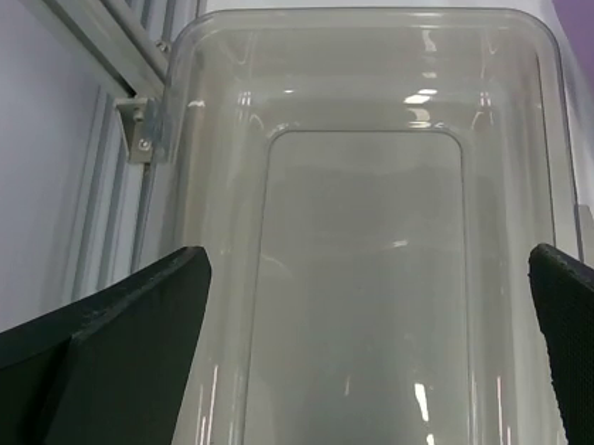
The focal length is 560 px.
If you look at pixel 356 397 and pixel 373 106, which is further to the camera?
pixel 373 106

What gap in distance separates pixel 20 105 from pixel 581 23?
0.46 m

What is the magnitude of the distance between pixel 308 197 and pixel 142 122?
0.497 ft

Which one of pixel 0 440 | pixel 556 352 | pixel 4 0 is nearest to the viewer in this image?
pixel 0 440

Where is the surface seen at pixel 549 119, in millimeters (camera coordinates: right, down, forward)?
(191, -77, 396)

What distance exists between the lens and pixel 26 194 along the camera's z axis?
472 millimetres

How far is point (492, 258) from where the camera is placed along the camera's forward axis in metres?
0.45

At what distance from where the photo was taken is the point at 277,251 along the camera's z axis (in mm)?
483

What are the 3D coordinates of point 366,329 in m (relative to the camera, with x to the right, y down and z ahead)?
(0.057, 0.086, 0.452)

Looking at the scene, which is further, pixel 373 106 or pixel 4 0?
pixel 373 106

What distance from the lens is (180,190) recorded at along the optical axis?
1.607 feet

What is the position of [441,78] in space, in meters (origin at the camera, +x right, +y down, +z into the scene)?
(0.132, -0.132, 0.489)

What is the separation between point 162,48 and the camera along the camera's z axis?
0.47m

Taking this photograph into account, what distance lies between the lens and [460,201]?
0.47 meters

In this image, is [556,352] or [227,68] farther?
[227,68]

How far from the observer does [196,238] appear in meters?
0.49

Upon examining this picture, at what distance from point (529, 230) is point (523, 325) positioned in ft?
0.25

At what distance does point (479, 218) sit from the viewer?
1.515 ft

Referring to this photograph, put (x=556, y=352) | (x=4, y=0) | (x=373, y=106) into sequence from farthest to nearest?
(x=373, y=106) → (x=4, y=0) → (x=556, y=352)

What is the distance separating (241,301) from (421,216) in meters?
0.17

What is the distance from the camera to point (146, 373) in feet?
0.38

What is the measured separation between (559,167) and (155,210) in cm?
32.1

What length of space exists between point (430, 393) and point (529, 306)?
10.5 cm
